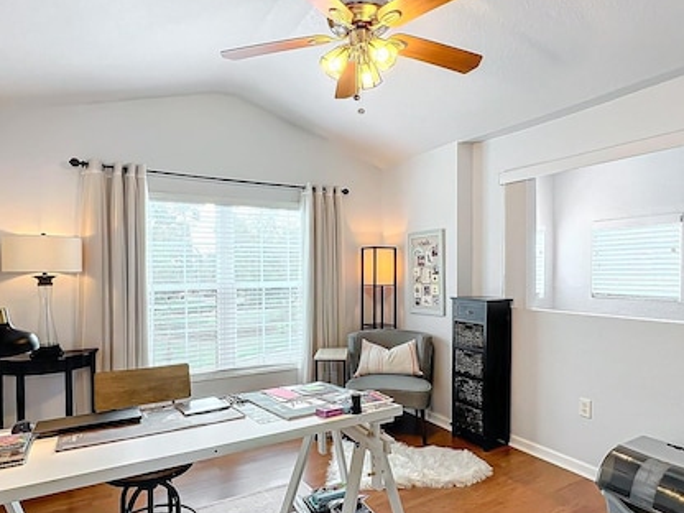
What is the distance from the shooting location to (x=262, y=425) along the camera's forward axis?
70.1 inches

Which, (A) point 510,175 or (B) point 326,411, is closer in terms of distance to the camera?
(B) point 326,411

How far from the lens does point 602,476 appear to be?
2.40 metres

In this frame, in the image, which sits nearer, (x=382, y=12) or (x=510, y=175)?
(x=382, y=12)

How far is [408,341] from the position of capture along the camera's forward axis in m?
4.14

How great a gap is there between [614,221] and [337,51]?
382 cm

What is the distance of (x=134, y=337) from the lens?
11.6 feet

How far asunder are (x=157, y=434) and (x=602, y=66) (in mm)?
2831

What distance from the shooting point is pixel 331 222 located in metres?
4.39

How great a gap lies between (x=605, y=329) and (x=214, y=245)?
309 cm

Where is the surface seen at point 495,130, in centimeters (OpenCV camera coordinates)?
(117, -95, 351)

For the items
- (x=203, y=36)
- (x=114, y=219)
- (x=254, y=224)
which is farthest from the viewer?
(x=254, y=224)

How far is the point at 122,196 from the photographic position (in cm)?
357

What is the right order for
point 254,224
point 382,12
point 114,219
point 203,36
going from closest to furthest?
point 382,12, point 203,36, point 114,219, point 254,224

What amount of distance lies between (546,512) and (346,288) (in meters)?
2.56

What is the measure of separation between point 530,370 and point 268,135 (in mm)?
2966

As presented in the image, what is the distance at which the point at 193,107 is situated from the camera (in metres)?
3.94

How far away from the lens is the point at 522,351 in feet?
11.5

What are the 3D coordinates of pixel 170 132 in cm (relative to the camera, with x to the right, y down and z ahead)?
(-139, -100, 384)

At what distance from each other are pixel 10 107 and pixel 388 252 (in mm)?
3164

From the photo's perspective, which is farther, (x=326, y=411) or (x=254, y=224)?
(x=254, y=224)

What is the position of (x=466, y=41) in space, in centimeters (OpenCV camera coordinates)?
(69, -119, 260)

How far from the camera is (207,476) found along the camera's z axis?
3.14 meters
